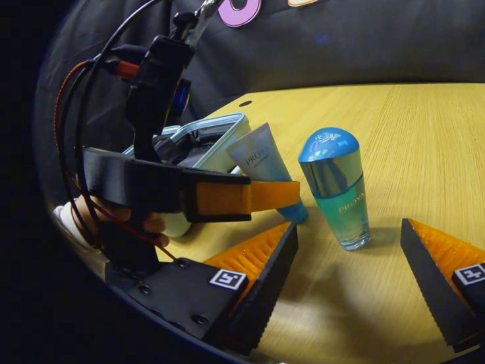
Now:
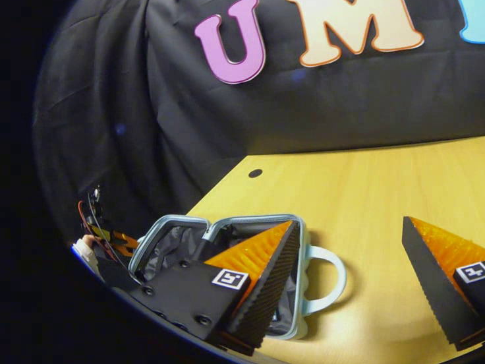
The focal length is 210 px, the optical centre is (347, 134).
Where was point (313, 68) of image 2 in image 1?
[299, 8]
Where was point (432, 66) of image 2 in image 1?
[411, 4]
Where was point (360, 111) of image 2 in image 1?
[340, 46]
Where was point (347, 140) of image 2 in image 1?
[329, 74]
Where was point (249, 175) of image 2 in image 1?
[239, 105]
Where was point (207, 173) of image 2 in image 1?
[211, 112]
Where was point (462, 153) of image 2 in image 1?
[441, 91]
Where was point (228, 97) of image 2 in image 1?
[230, 39]
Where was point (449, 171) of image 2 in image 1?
[417, 102]
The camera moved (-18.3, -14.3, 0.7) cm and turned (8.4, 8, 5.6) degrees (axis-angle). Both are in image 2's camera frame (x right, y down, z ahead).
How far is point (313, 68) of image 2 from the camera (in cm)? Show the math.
Match in image 1: (299, 8)
Lens distortion: too large to triangulate
Estimated depth ~ 60.7 cm
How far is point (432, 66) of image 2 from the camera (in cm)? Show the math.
Match in image 1: (411, 4)
Lens distortion: too large to triangulate
Estimated depth ~ 56.2 cm
